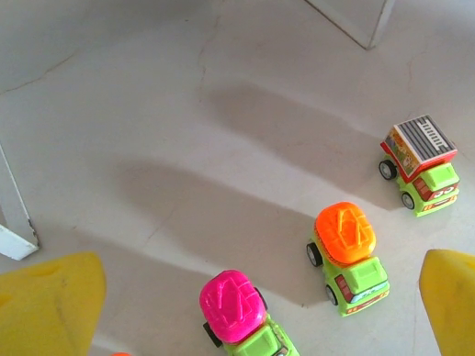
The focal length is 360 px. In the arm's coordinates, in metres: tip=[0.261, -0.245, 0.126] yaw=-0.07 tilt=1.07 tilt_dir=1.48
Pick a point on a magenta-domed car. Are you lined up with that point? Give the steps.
Magenta-domed car: pixel (235, 310)
Spot straight below the gripper: (255, 319)
Error right in the picture ~ -0.009 m
Error up in the picture ~ 0.003 m
Picture right, in the arm's axes = (cos(yaw), sin(yaw)) = (cos(-0.07), sin(-0.07)) = (0.998, -0.070)
Picture up, in the arm's axes = (-sin(yaw), cos(yaw)) = (0.070, 0.998)
Move = error right * picture right + error up * picture up = -0.009 * (0.998, -0.070) + 0.003 * (0.070, 0.998) = (-0.009, 0.004) m
New position = tip + move = (0.261, -0.245) + (-0.009, 0.004) = (0.252, -0.241) m
Distance to move = sqrt((-0.009)**2 + 0.004**2) = 0.010 m
Lined up (within 0.02 m)? 0.010 < 0.02, so yes
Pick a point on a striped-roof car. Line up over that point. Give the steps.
Striped-roof car: pixel (423, 157)
Spot straight below the gripper: (255, 319)
Error right in the picture ~ 0.094 m
Error up in the picture ~ 0.081 m
Picture right, in the arm's axes = (cos(yaw), sin(yaw)) = (cos(-0.07), sin(-0.07)) = (0.998, -0.070)
Picture up, in the arm's axes = (-sin(yaw), cos(yaw)) = (0.070, 0.998)
Move = error right * picture right + error up * picture up = 0.094 * (0.998, -0.070) + 0.081 * (0.070, 0.998) = (0.099, 0.074) m
New position = tip + move = (0.261, -0.245) + (0.099, 0.074) = (0.360, -0.171) m
Distance to move = sqrt(0.099**2 + 0.074**2) = 0.124 m
Already lined up (within 0.02 m)? 0.124 >= 0.02, so no
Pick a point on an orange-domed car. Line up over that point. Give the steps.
Orange-domed car: pixel (349, 255)
Spot straight below the gripper: (255, 319)
Error right in the picture ~ 0.045 m
Error up in the picture ~ 0.028 m
Picture right, in the arm's axes = (cos(yaw), sin(yaw)) = (cos(-0.07), sin(-0.07)) = (0.998, -0.070)
Picture up, in the arm's axes = (-sin(yaw), cos(yaw)) = (0.070, 0.998)
Move = error right * picture right + error up * picture up = 0.045 * (0.998, -0.070) + 0.028 * (0.070, 0.998) = (0.047, 0.025) m
New position = tip + move = (0.261, -0.245) + (0.047, 0.025) = (0.308, -0.220) m
Distance to move = sqrt(0.047**2 + 0.025**2) = 0.053 m
Already lined up (within 0.02 m)? 0.053 >= 0.02, so no
